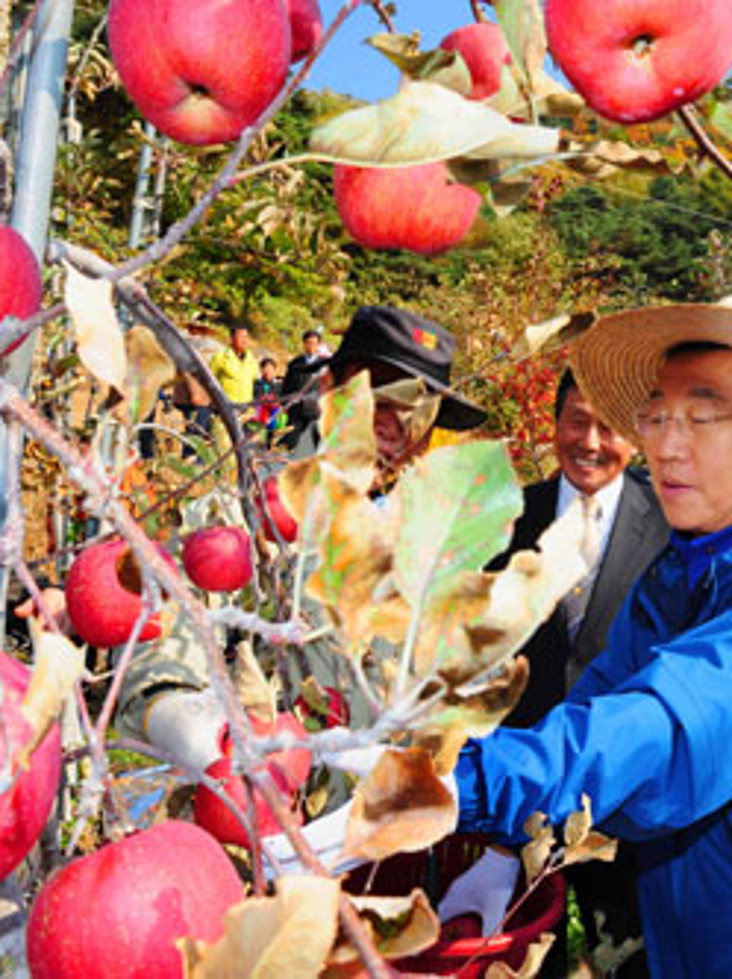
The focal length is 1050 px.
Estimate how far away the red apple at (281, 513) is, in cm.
128.9
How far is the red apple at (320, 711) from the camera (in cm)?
107.9
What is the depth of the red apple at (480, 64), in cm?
75.2
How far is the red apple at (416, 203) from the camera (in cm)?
81.8
